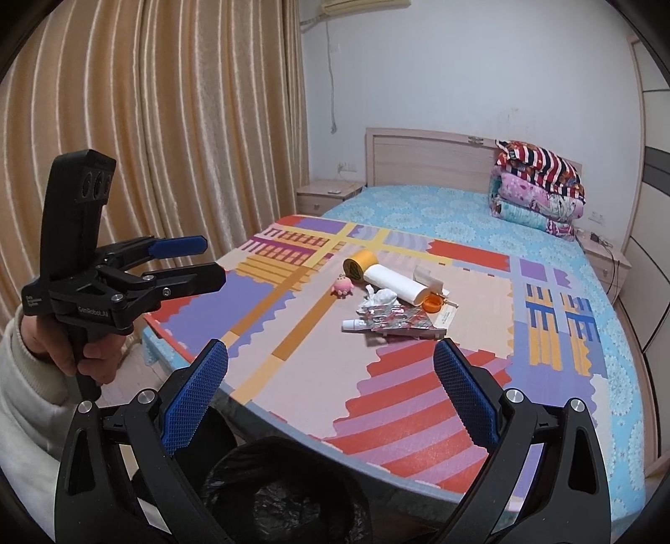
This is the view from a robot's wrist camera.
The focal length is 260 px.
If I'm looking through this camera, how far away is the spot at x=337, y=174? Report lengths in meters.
About 2.294m

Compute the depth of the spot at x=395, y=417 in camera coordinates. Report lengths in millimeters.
About 241mm

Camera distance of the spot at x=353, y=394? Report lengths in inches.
About 10.7in

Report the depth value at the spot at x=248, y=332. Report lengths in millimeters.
About 366mm

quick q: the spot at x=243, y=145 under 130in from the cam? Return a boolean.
True

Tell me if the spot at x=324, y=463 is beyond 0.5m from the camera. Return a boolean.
False

